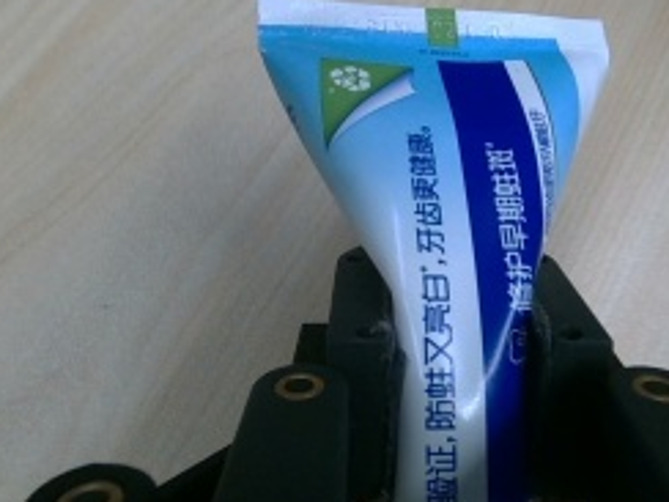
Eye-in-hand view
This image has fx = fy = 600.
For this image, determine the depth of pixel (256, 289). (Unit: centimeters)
approx. 13.9 centimeters
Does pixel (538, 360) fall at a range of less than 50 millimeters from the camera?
no
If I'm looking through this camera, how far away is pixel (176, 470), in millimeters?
approx. 128 millimeters
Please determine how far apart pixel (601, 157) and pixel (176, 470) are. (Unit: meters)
approx. 0.127 meters
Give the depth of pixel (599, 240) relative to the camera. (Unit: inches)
approx. 5.7 inches
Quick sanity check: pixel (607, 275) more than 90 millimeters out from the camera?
yes
